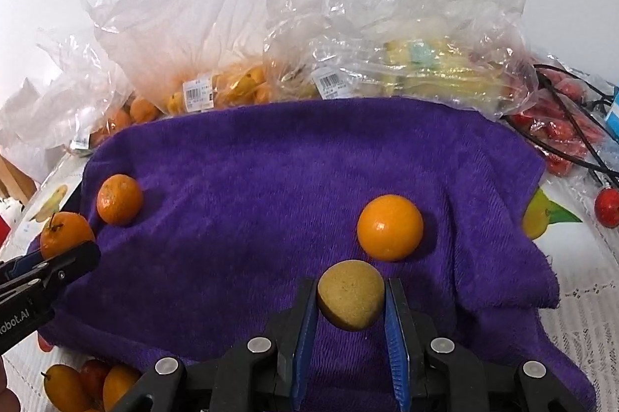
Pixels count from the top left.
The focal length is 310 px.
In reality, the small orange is 3.4 cm wide.
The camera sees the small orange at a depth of 14.6 cm.
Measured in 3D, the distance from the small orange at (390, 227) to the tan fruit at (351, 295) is 4.9 cm.
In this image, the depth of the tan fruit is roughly 10.7 cm.
